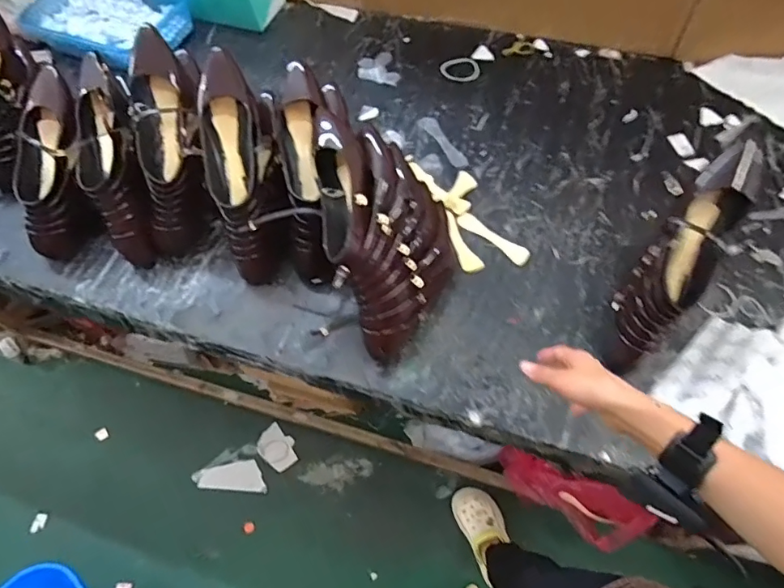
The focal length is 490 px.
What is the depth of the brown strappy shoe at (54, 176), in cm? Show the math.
Opposite edges: (38, 67), (75, 256)
Physical span across the line of sight ≈ 33.2 cm
Span in pixels = √((75 − 38)² + (256 − 67)²) = 193 px
Distance = focal length × physical span ÷ span in pixels = 490 × 33.2 ÷ 193 = 84.3 cm
